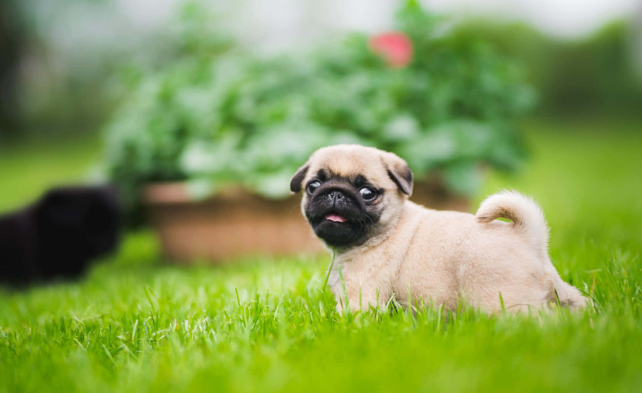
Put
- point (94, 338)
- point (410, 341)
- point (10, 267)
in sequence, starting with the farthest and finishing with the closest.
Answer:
point (10, 267) → point (94, 338) → point (410, 341)

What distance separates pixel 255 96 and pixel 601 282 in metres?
3.38

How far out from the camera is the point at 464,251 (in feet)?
6.22

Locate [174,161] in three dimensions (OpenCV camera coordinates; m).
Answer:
(-1.39, -0.33, 4.60)

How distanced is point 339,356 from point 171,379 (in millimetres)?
545

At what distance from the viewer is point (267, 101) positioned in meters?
4.71

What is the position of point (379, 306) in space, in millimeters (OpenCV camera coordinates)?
(248, 465, 2065)

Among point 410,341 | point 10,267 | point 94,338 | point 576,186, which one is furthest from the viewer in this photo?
point 576,186

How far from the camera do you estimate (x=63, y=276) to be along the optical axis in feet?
13.6

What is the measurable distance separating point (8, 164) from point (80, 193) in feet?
41.4

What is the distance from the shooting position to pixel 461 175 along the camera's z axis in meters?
3.96

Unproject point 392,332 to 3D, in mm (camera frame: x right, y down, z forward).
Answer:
(265, 503, 1814)

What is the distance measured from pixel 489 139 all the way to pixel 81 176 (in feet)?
27.5

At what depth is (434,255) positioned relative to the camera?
199 cm

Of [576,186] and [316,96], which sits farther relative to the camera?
[576,186]

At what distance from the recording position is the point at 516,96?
4602 mm

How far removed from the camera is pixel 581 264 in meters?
2.60

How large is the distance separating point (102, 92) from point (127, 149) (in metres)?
16.2

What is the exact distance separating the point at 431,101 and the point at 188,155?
7.31 feet

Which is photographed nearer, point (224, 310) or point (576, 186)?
point (224, 310)

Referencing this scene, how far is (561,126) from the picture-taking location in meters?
15.9

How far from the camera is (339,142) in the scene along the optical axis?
3751 mm

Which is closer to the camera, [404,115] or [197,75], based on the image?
[404,115]
